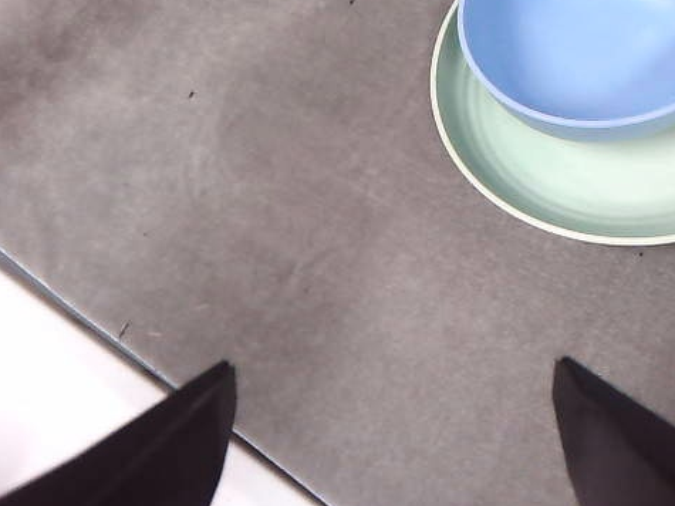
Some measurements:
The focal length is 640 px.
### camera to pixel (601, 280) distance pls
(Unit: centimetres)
about 29.9cm

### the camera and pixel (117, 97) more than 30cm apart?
yes

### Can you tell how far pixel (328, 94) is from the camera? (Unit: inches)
about 15.5in

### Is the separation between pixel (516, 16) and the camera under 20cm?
no

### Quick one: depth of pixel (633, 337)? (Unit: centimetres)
about 28.6cm

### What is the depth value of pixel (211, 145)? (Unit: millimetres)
about 414mm

